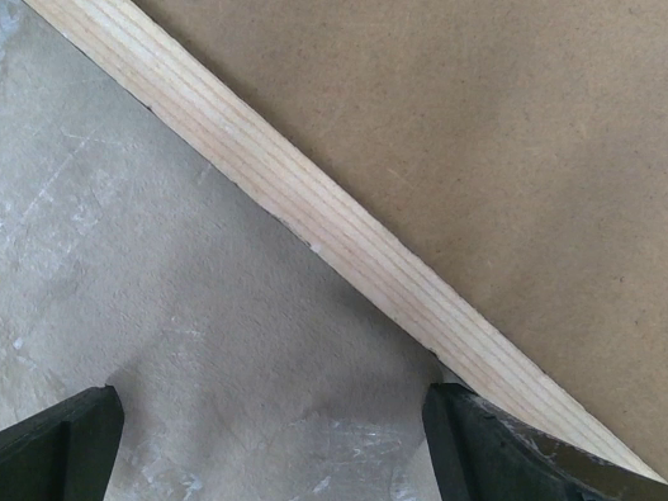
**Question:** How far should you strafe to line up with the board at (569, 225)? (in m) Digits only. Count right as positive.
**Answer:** 0.072

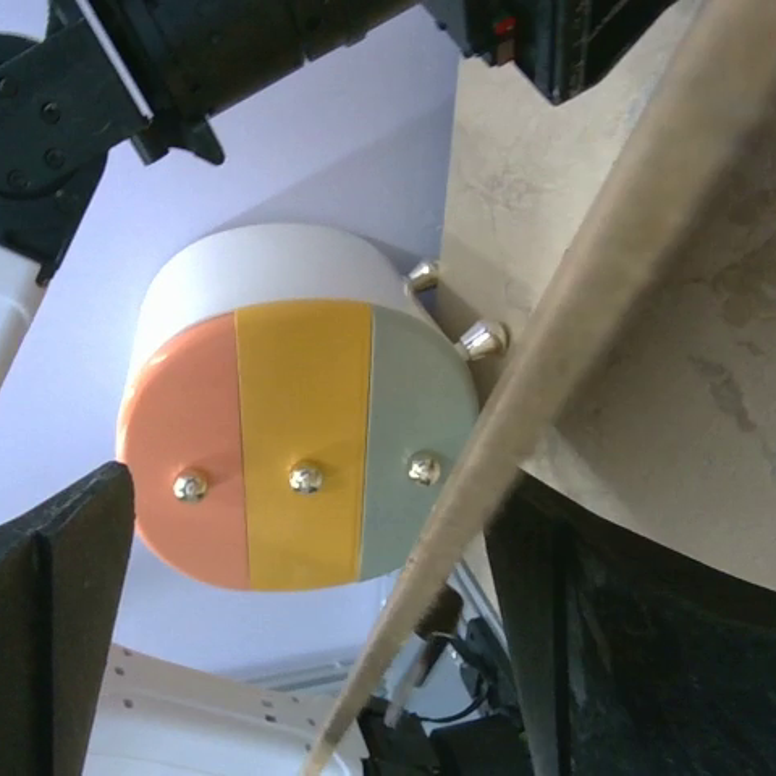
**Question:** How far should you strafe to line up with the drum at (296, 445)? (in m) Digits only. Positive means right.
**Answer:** -0.010

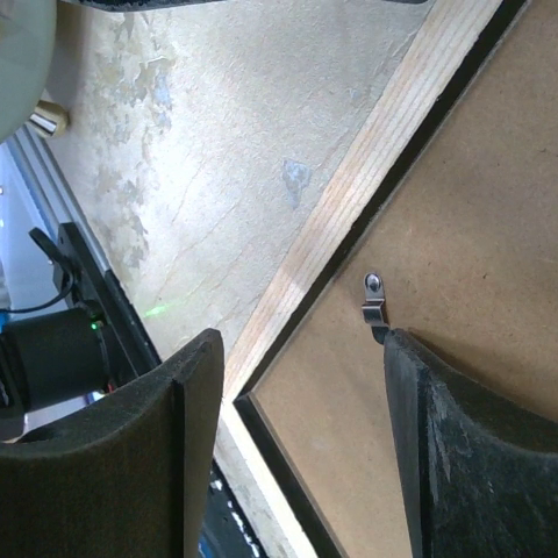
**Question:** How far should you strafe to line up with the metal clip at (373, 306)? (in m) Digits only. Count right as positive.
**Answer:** 0.022

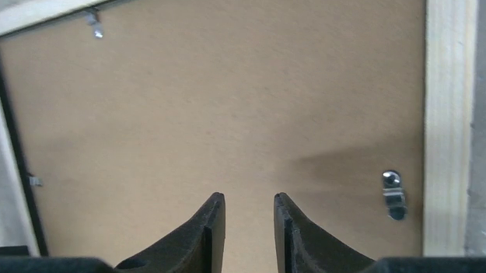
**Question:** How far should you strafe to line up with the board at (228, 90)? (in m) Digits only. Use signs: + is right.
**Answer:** -0.012

